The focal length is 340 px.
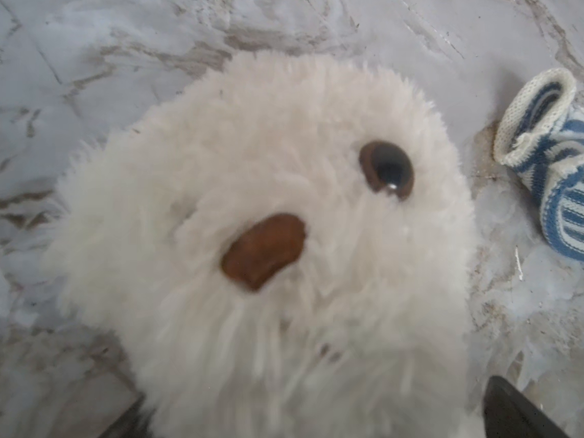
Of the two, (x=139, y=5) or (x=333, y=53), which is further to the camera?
(x=333, y=53)

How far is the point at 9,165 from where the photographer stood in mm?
139

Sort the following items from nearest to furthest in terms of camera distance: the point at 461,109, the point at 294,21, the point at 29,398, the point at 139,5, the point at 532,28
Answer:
the point at 29,398
the point at 139,5
the point at 294,21
the point at 461,109
the point at 532,28

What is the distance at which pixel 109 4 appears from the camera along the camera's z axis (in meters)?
0.16

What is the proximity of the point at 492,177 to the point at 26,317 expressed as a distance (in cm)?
23.8

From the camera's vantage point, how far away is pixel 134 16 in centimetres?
15.8

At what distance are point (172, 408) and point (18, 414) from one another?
9.9cm

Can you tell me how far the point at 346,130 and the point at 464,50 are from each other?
183 millimetres

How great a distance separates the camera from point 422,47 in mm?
202

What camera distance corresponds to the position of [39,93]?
0.14 metres

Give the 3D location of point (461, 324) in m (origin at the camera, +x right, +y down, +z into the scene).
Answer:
(0.038, 0.022, 0.074)

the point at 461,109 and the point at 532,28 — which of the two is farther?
the point at 532,28

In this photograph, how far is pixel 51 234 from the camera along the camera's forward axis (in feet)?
0.46

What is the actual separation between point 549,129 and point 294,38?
15.3 cm

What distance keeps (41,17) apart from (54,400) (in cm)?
13.9

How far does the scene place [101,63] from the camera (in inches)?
5.99

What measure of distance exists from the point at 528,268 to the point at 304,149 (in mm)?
196

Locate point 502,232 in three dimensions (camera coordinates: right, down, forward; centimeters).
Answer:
(13.1, 0.8, 20.0)

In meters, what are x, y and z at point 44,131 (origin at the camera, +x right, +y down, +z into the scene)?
(-0.095, -0.032, 0.143)

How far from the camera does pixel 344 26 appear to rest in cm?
18.9

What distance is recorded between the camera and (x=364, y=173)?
0.08 metres

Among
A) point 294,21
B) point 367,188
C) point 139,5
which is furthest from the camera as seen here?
point 294,21
